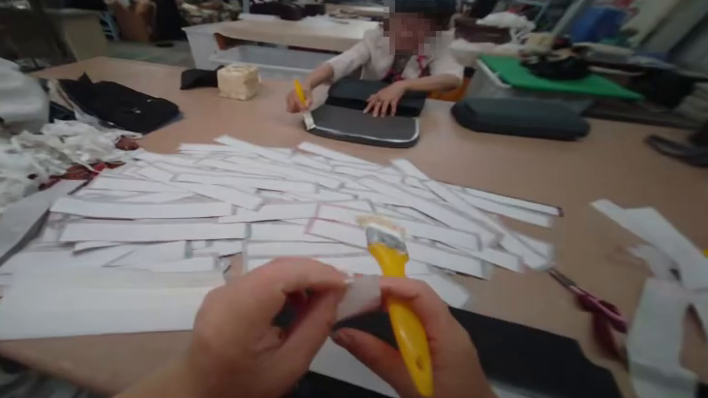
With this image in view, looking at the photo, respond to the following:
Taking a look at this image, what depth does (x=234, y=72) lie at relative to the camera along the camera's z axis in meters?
0.869

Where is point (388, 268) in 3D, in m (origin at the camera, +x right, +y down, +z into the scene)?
(0.022, 0.067, 0.238)

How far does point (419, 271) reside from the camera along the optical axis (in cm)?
49.5

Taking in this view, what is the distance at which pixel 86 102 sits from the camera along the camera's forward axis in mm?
626

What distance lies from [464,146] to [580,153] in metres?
0.292

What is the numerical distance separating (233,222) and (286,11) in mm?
2989

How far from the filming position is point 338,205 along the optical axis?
0.553 m

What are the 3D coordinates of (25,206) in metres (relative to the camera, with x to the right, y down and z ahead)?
(-0.514, 0.019, 0.384)

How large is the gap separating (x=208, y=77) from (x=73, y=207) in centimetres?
89.5

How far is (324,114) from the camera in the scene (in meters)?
0.918

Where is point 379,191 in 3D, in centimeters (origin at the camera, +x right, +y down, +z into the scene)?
(4.3, -2.1, 61.7)

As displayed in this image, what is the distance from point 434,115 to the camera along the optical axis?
1.060 metres

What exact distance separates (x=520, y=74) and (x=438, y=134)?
3.878ft

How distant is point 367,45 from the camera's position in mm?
1042

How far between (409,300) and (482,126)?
902mm

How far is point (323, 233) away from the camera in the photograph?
19.91 inches

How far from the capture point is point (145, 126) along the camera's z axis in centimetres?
70.0

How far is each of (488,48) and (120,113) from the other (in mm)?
2330
